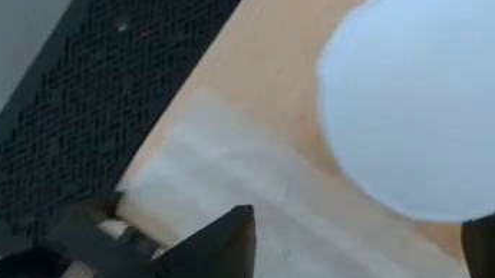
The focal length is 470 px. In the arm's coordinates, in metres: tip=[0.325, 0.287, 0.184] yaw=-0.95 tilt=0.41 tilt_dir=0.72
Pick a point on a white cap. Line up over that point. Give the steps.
White cap: at (444, 96)
Spot straight below the gripper: (354, 213)
Offset right in the picture ≈ 0.014 m
Offset up in the picture ≈ 0.026 m
Picture right, in the arm's axes = (cos(yaw), sin(yaw)) = (cos(-0.95), sin(-0.95)) = (0.582, -0.813)
Picture up, in the arm's axes = (-sin(yaw), cos(yaw)) = (0.813, 0.582)
Move = offset right × picture right + offset up × picture up = 0.014 × (0.582, -0.813) + 0.026 × (0.813, 0.582) = (0.029, 0.004) m
New position = tip + move = (0.325, 0.287) + (0.029, 0.004) = (0.354, 0.291) m
Length of the move = √(0.029² + 0.004²) = 0.029 m
Lined up to begin with (within 0.02 m)? 0.029 ≥ 0.02, so no
